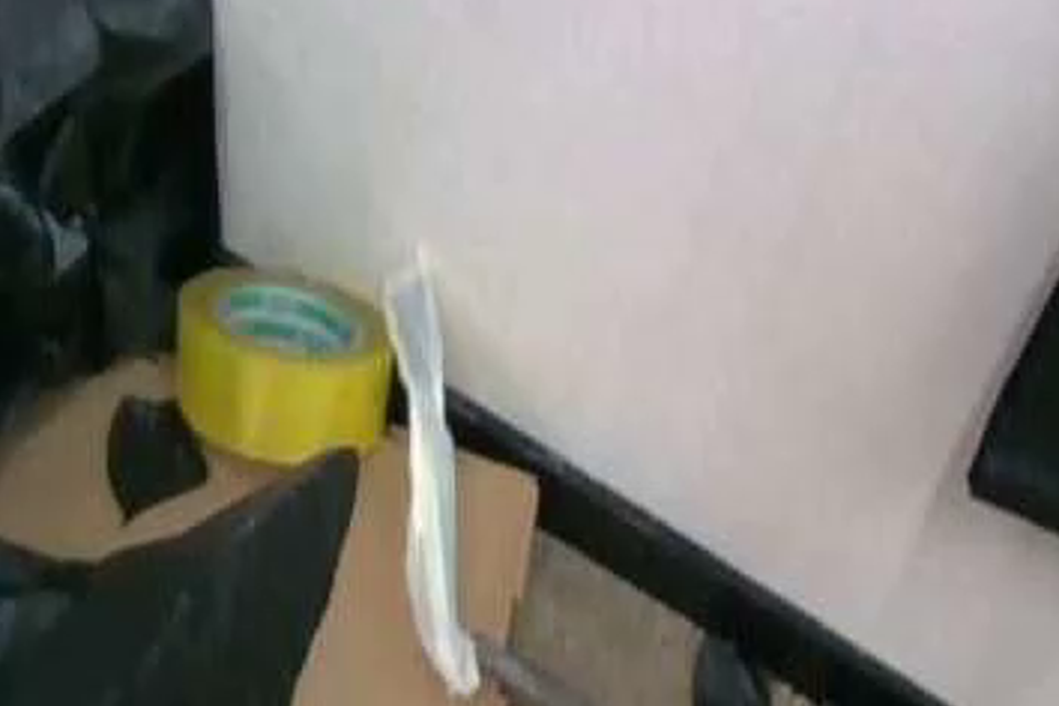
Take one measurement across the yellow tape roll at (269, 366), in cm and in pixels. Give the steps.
Physical size ≈ 11.4 cm
Endpoints: (177, 366), (390, 366)
Size in pixels = 390 − 177 = 213 px
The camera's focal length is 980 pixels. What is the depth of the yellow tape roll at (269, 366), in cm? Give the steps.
Distance from the camera = focal length × physical size / size in pixels = 980 × 11.4 / 213 = 52.5 cm
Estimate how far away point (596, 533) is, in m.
0.65
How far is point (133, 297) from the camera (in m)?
0.56
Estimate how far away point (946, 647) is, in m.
0.60
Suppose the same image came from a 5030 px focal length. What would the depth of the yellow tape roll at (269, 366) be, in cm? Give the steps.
Distance from the camera = focal length × physical size / size in pixels = 5030 × 11.4 / 213 = 269.2 cm
